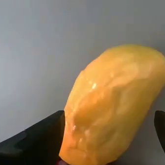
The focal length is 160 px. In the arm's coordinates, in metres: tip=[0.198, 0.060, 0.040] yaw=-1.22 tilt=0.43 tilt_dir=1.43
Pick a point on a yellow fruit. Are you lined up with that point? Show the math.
Yellow fruit: pixel (114, 106)
Where the gripper would land: (110, 117)
Offset right in the image ≈ 0.005 m
Offset up in the image ≈ 0.011 m
Image right, in the arm's axes = (cos(yaw), sin(yaw)) = (cos(-1.22), sin(-1.22)) = (0.344, -0.939)
Image up, in the arm's axes = (-sin(yaw), cos(yaw)) = (0.939, 0.344)
Move = offset right * image right + offset up * image up = 0.005 * (0.344, -0.939) + 0.011 * (0.939, 0.344) = (0.012, -0.001) m
Target = tip + move = (0.198, 0.060) + (0.012, -0.001) = (0.210, 0.059) m
Length of the move = sqrt(0.012^2 + (-0.001)^2) = 0.012 m
Lined up (within 0.02 m)? 0.012 < 0.02, so yes
